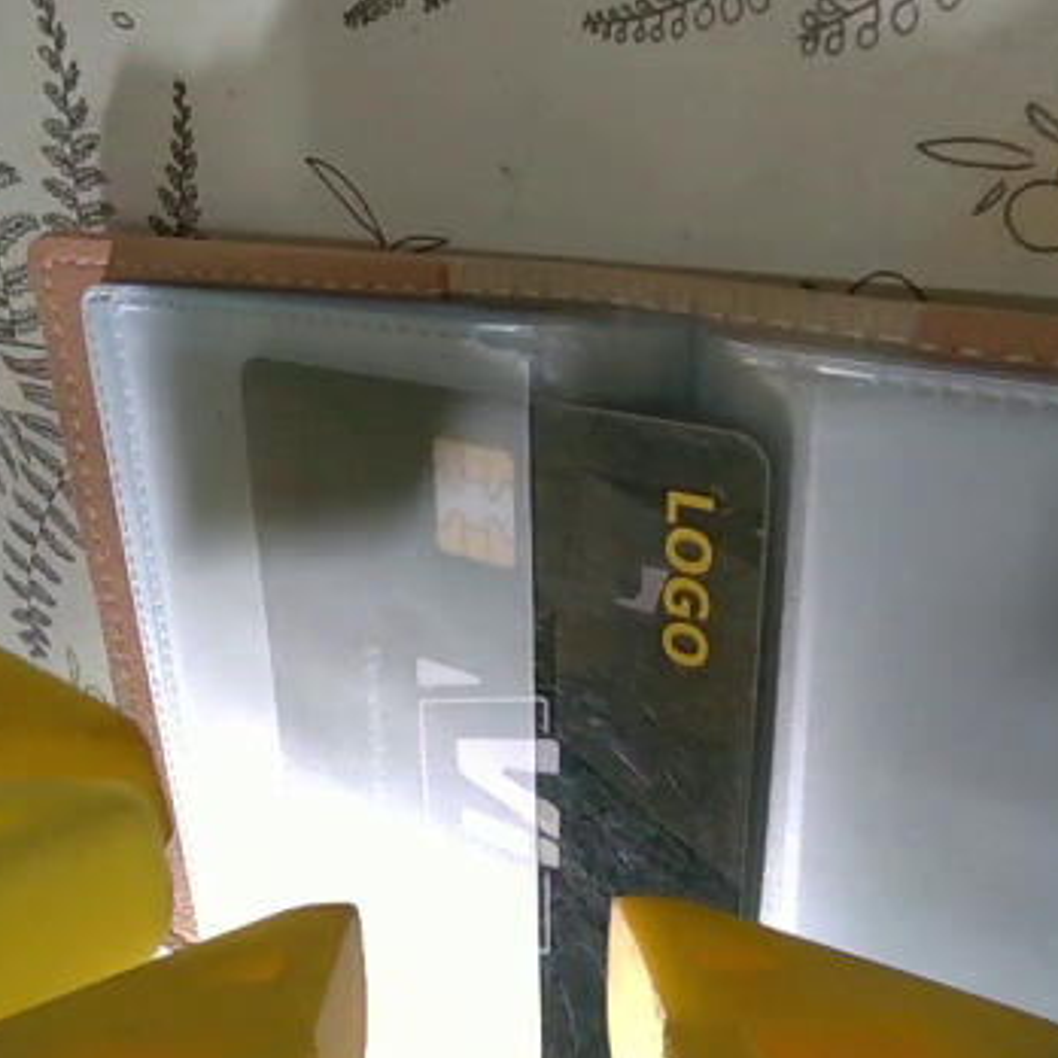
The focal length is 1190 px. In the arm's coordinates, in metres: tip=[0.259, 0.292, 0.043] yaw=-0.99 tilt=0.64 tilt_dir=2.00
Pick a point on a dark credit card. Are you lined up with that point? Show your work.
Dark credit card: pixel (576, 737)
Spot straight below the gripper: (630, 822)
Gap right in the picture ≈ -0.006 m
Gap up in the picture ≈ 0.007 m
Picture right, in the arm's axes = (cos(yaw), sin(yaw)) = (cos(-0.99), sin(-0.99)) = (0.549, -0.836)
Picture up, in the arm's axes = (-sin(yaw), cos(yaw)) = (0.836, 0.549)
Move = gap right × picture right + gap up × picture up = -0.006 × (0.549, -0.836) + 0.007 × (0.836, 0.549) = (0.003, 0.009) m
New position = tip + move = (0.259, 0.292) + (0.003, 0.009) = (0.262, 0.301) m
Distance to move = √(0.003² + 0.009²) = 0.009 m
Lined up (within 0.02 m)? 0.009 < 0.02, so yes
